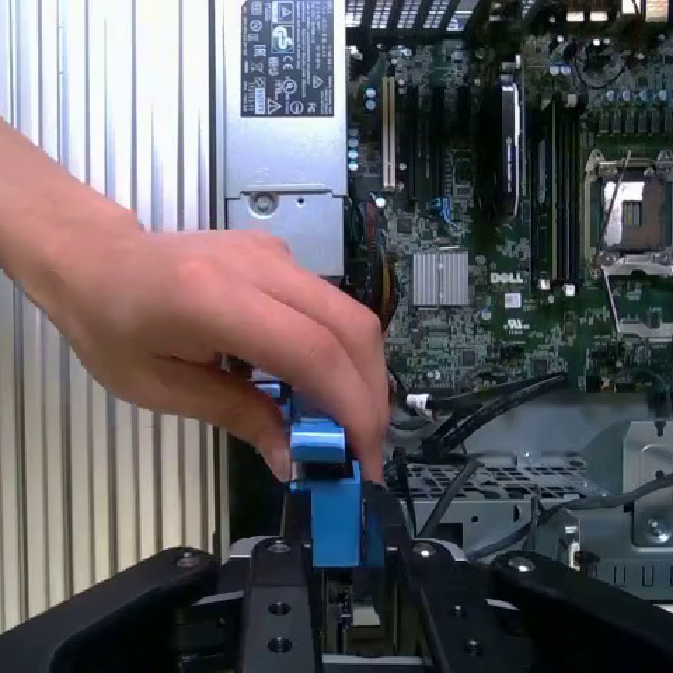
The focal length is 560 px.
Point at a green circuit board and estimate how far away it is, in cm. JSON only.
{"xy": [516, 325], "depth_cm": 44.3}
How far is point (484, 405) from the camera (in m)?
0.435
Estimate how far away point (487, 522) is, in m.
0.370
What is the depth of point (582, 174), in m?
0.433
